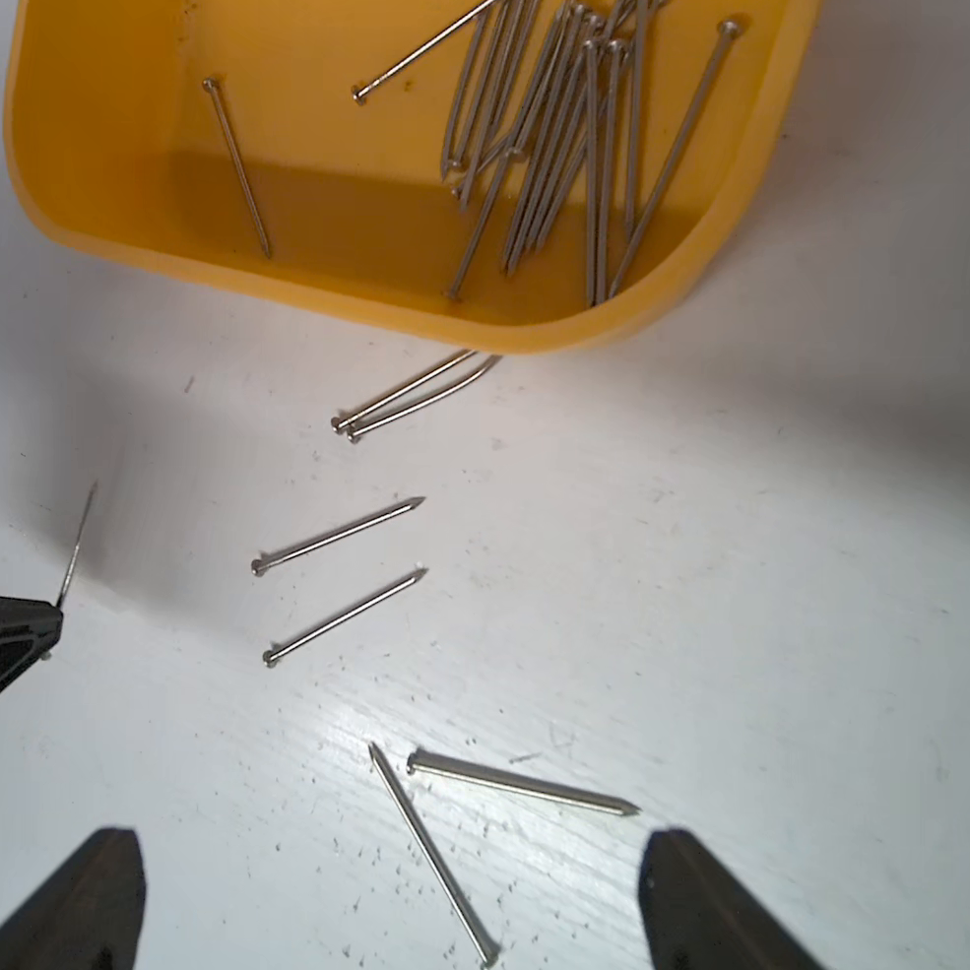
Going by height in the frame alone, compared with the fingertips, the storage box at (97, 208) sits higher.
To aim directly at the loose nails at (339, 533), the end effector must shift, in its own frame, down.
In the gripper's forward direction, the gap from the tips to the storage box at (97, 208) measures 20.1 cm.
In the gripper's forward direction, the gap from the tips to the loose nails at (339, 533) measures 15.0 cm.
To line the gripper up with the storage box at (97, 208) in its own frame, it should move 11.0 cm to the left and 6.4 cm up.
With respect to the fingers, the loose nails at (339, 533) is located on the left.
